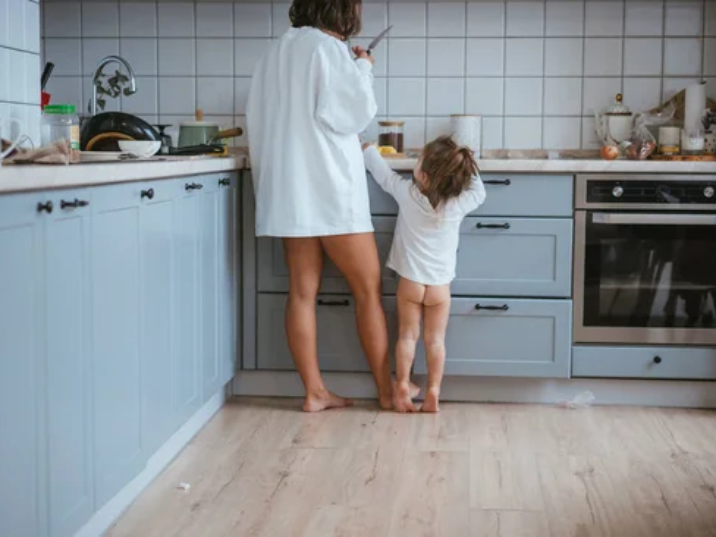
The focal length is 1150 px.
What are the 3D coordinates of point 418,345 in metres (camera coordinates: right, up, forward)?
(0.22, -0.28, 4.15)

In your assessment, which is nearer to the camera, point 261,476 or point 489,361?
point 261,476

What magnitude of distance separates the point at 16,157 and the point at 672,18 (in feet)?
9.53

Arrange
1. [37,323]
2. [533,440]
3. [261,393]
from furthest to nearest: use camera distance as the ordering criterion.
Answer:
[261,393]
[533,440]
[37,323]

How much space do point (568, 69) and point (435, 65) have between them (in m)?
0.52

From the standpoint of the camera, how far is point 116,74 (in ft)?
13.8

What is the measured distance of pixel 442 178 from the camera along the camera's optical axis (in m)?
3.81

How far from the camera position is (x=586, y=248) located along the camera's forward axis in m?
4.05

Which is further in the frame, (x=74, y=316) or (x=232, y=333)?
(x=232, y=333)

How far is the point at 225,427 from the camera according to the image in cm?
380

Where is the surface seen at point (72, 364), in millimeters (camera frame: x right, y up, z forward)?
(-579, -195, 2343)

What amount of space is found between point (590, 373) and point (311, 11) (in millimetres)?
1599

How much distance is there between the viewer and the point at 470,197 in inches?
152

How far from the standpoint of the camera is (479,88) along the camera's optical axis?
14.9 ft

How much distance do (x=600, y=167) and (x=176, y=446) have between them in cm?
173

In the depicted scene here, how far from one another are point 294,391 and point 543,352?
36.6 inches

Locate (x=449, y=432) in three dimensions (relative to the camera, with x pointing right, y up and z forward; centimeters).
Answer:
(30, -53, 375)

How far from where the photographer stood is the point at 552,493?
3067 mm

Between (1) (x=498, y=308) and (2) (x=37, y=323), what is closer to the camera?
(2) (x=37, y=323)

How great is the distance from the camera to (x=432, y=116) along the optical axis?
4.58m

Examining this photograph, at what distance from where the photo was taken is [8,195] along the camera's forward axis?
6.59 ft

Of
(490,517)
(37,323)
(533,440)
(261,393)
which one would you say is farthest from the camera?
(261,393)

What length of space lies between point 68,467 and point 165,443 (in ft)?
3.13
